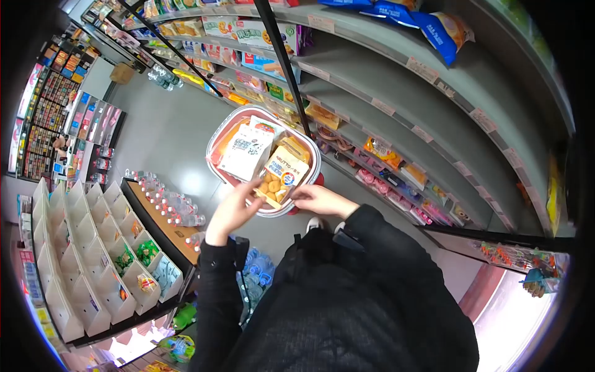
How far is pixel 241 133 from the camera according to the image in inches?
23.89

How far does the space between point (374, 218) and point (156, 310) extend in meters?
1.38

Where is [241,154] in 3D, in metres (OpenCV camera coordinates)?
(-0.152, -0.085, 0.575)

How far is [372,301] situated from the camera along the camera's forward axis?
0.712 ft

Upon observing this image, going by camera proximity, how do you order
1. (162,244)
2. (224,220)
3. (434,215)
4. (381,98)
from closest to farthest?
(224,220) < (381,98) < (434,215) < (162,244)

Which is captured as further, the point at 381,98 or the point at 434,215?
the point at 434,215

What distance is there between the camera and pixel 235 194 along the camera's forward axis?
13.56 inches

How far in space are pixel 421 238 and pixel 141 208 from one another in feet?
7.26

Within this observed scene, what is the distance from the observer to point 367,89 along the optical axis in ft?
1.29

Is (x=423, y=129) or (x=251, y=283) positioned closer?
(x=423, y=129)

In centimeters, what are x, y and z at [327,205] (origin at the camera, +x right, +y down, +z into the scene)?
(7.0, 4.4, 35.6)

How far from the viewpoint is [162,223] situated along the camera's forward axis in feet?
3.84

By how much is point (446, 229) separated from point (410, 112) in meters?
0.85

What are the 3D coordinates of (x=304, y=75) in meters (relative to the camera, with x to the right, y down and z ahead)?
(0.048, -0.373, 0.596)

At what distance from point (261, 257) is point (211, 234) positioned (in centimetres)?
106.6

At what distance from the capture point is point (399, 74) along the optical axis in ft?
1.11

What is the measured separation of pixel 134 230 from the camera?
44.37 inches

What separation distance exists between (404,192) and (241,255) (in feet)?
2.87

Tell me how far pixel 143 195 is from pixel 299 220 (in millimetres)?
1367

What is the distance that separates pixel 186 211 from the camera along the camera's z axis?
1.41 m

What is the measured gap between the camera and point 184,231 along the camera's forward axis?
4.329 ft

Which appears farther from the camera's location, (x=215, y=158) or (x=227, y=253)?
(x=215, y=158)

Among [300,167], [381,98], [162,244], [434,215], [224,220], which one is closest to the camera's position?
[224,220]
